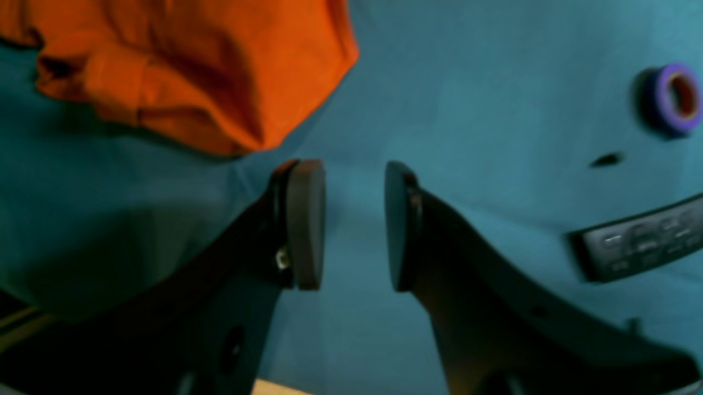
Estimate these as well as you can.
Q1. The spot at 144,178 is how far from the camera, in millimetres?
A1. From the viewpoint of this photo, the spot at 144,178 is 202 mm away.

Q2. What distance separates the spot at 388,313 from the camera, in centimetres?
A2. Looking through the camera, the spot at 388,313 is about 21.4 cm away.

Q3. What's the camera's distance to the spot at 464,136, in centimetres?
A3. From the lens, the spot at 464,136 is about 21.4 cm away.

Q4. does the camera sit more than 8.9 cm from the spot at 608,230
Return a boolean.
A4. true

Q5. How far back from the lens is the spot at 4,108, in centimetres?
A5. The spot at 4,108 appears at a camera distance of 19.4 cm.

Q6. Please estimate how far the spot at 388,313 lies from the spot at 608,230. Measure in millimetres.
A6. distance from the spot at 388,313 to the spot at 608,230 is roughly 167 mm

